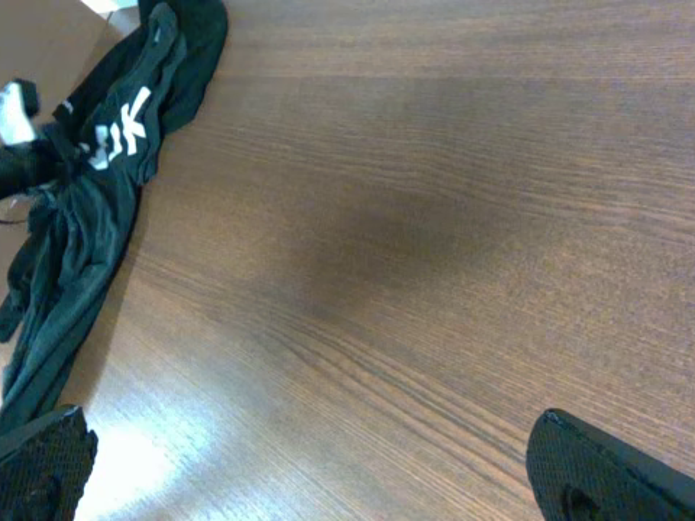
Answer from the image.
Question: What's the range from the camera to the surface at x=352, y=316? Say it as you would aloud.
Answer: thirty-seven centimetres

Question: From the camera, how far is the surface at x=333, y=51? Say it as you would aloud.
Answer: fifty centimetres

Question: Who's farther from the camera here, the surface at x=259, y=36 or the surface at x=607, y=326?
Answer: the surface at x=259, y=36

